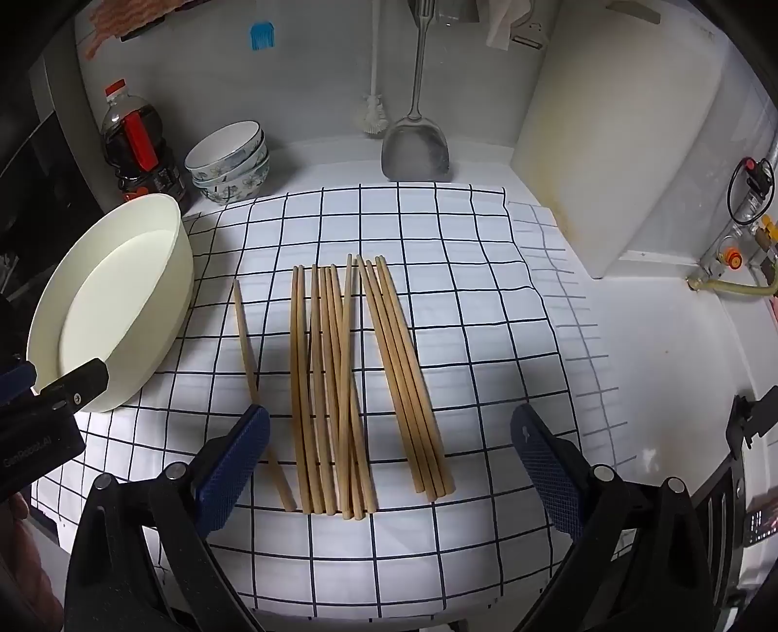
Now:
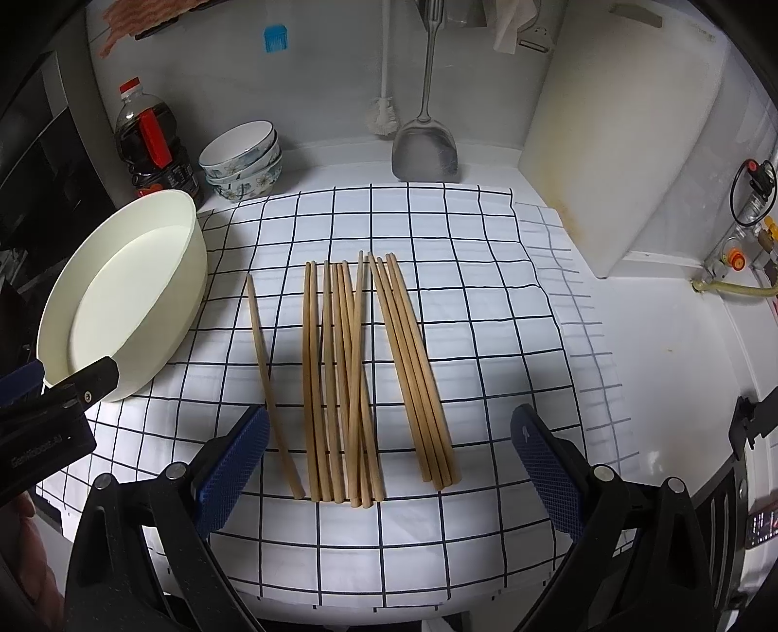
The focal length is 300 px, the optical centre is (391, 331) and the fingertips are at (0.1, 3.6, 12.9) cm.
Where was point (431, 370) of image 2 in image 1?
[423, 377]
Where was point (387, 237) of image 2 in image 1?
[377, 239]
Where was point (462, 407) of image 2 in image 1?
[454, 415]
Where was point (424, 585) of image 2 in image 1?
[419, 596]
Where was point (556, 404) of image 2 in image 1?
[552, 409]
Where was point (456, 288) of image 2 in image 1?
[448, 291]
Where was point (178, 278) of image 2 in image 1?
[164, 283]
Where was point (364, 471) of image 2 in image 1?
[356, 482]
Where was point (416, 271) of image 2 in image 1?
[406, 274]
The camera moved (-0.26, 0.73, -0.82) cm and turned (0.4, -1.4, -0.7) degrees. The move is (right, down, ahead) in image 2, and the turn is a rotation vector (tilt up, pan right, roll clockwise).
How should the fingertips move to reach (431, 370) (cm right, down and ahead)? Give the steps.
In image 1: (423, 377)
Lens distortion: too large to triangulate
Depth by eye ≈ 25.9 cm
Right of the camera = (x - centre x) × depth / focal length = (431 - 391) × 25.9 / 300 = 3.5 cm
Down from the camera = (y - centre y) × depth / focal length = (370 - 331) × 25.9 / 300 = 3.4 cm
Offset = (right, down, depth) - fingertips = (3.5, 3.4, 25.9) - (0.1, 3.6, 12.9) = (3.4, -0.2, 13.0) cm
Between the fingers? no
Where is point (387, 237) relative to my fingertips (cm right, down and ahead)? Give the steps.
In image 1: (377, 239)
Lens distortion: small
Without the rotation = (377, 239) rotated by (-0.4, 1.4, 0.7) degrees = (385, 241)
Disparity in y = 241 - 237 = 4 px, too small to triangulate
Depth by eye ≈ 33.9 cm
Right of the camera ≈ -0.4 cm
Down from the camera ≈ -11.0 cm
Offset = (right, down, depth) - fingertips = (-0.4, -11.0, 33.9) - (0.1, 3.6, 12.9) = (-0.5, -14.6, 21.0) cm
Between the fingers? no
